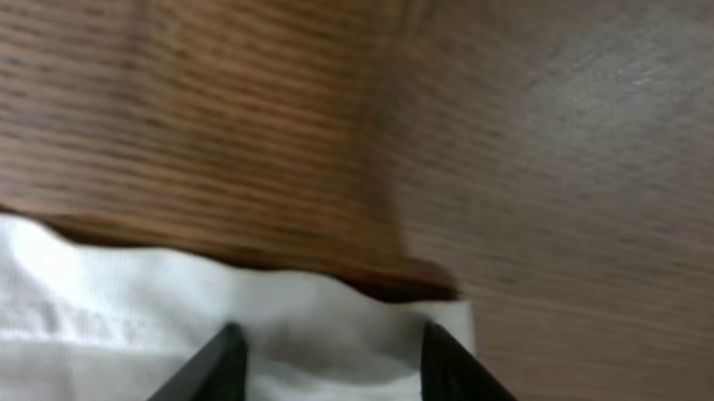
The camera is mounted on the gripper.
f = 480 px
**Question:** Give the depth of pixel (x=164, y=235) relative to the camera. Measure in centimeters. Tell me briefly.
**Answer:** 8.4 cm, roughly.

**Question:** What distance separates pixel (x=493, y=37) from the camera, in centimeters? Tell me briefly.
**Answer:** Somewhere near 7.9 cm.

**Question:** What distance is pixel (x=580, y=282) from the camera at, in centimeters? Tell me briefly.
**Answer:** Close to 11.3 cm.

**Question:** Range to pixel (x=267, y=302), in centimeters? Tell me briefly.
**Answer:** Maybe 9.6 cm.

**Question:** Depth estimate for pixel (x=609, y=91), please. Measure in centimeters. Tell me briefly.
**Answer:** Roughly 8.9 cm from the viewpoint.

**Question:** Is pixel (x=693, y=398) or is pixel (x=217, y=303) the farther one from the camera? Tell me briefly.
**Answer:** Pixel (x=693, y=398).

